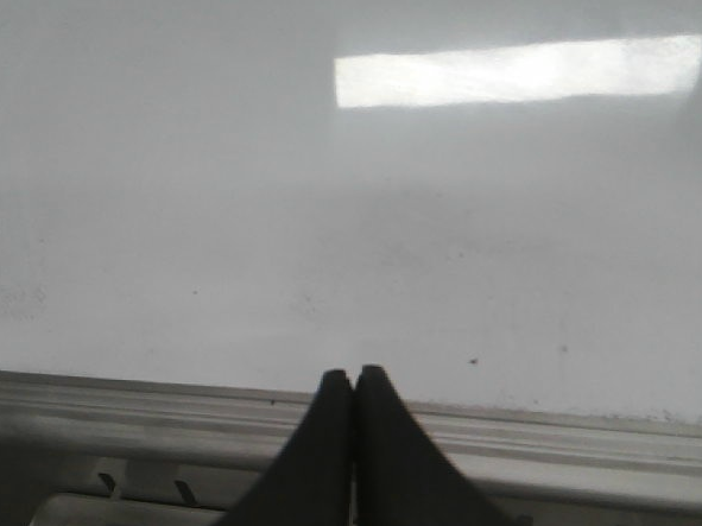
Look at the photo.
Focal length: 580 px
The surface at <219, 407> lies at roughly 17 centimeters from the camera.
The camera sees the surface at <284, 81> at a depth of 17 centimeters.
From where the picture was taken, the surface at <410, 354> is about 17 centimeters away.
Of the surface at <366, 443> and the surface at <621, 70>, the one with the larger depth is the surface at <621, 70>.
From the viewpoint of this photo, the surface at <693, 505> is 15 centimeters away.
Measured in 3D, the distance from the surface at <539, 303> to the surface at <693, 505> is 6 centimeters.
